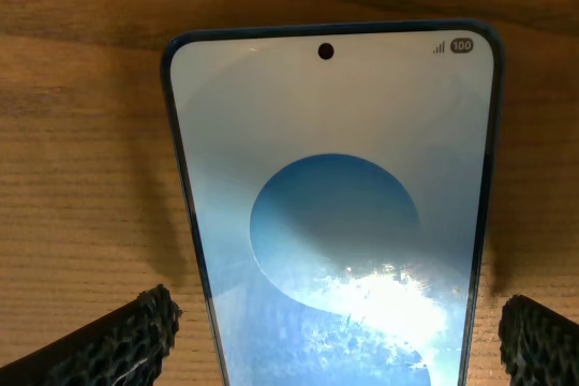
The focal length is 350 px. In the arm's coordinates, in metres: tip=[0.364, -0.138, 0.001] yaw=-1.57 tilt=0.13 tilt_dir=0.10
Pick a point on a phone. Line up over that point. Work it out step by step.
Phone: pixel (332, 193)
Going straight down, the gripper lands at: (334, 311)
Gap right in the image ≈ -0.001 m
Gap up in the image ≈ 0.035 m
Image right, in the arm's axes = (cos(yaw), sin(yaw)) = (cos(-1.57), sin(-1.57)) = (0.001, -1.000)
Image up, in the arm's axes = (-sin(yaw), cos(yaw)) = (1.000, 0.001)
Move = gap right · image right + gap up · image up = -0.001 · (0.001, -1.000) + 0.035 · (1.000, 0.001) = (0.035, 0.001) m
Goal = tip + move = (0.364, -0.138) + (0.035, 0.001) = (0.399, -0.137) m
Length of the move = √(0.035² + 0.001²) = 0.035 m
Already lined up (within 0.02 m)? 0.035 ≥ 0.02, so no
